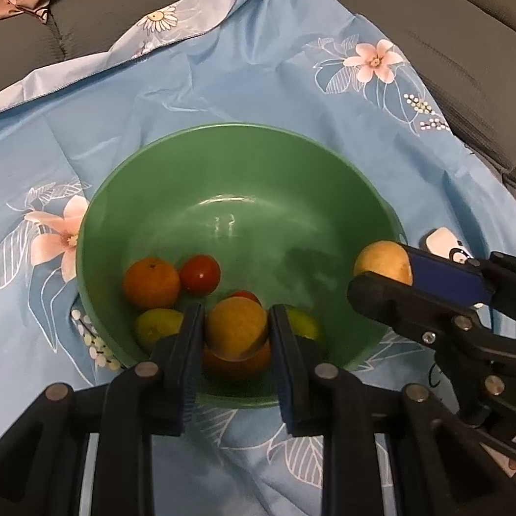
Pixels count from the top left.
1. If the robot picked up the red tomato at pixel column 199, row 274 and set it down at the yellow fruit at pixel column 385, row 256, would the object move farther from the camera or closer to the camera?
closer
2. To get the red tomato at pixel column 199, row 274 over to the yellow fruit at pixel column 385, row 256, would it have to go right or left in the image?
right
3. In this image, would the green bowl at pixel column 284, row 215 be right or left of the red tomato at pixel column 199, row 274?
right
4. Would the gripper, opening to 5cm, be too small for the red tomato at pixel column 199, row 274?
no
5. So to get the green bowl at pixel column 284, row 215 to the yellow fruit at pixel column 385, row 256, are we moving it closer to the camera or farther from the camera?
closer
